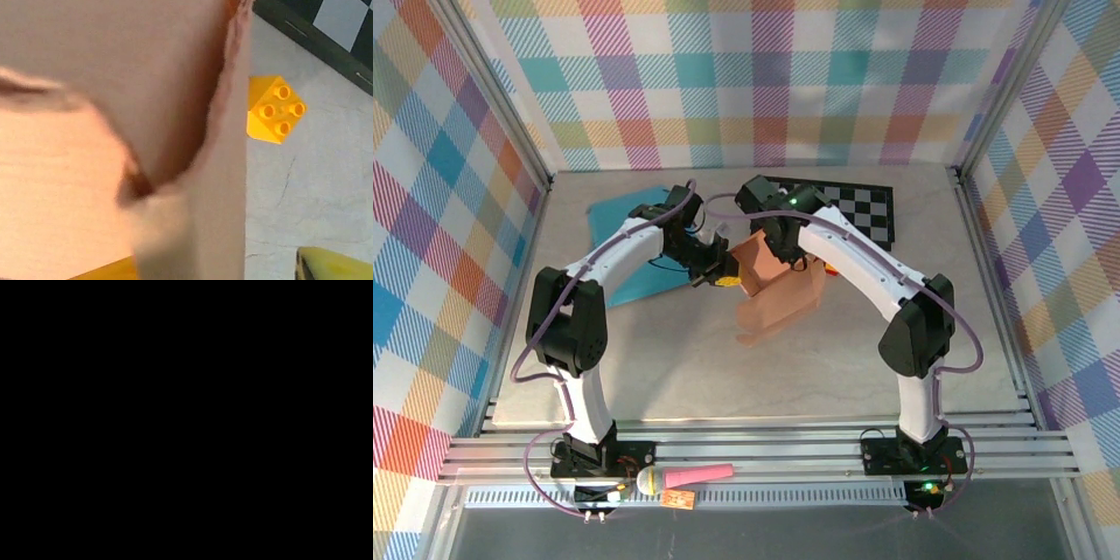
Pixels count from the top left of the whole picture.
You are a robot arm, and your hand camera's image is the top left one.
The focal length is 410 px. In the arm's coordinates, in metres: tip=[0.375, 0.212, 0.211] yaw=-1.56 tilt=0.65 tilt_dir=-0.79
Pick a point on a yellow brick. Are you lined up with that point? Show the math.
Yellow brick: pixel (274, 110)
Going straight down, the gripper lands at: (91, 164)
Gap right in the picture ≈ 0.098 m
Gap up in the picture ≈ 0.033 m
Picture right, in the arm's axes = (cos(yaw), sin(yaw)) = (cos(-1.56), sin(-1.56)) = (0.011, -1.000)
Picture up, in the arm's axes = (-sin(yaw), cos(yaw)) = (1.000, 0.011)
Move = gap right × picture right + gap up × picture up = 0.098 × (0.011, -1.000) + 0.033 × (1.000, 0.011) = (0.034, -0.098) m
Goal = tip + move = (0.375, 0.212) + (0.034, -0.098) = (0.409, 0.114) m
Distance to move = √(0.034² + (-0.098)²) = 0.104 m
Lined up (within 0.02 m)? 0.104 ≥ 0.02, so no
